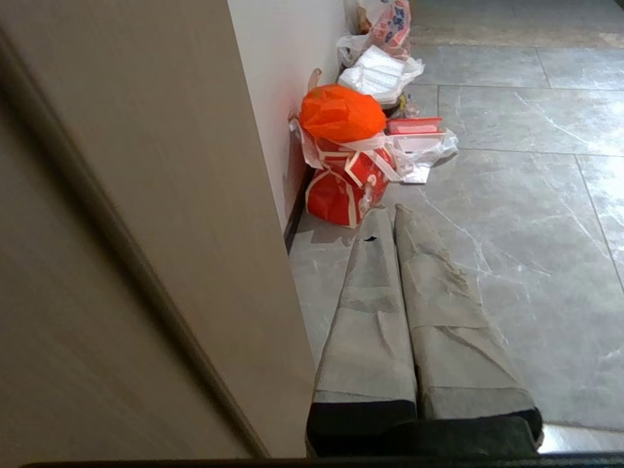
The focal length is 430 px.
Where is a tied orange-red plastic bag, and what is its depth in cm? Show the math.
Position in the image: (341, 114)
Edges: (301, 106), (385, 123)
Size in the image = √((385 − 301)² + (123 − 106)²) = 86 px
Real size ≈ 19.4 cm
Distance = focal length × real size ÷ size in the image = 430 × 19.4 ÷ 86 = 97.0 cm
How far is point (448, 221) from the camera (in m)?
1.087
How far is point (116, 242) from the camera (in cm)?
20.9
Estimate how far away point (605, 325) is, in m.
0.863
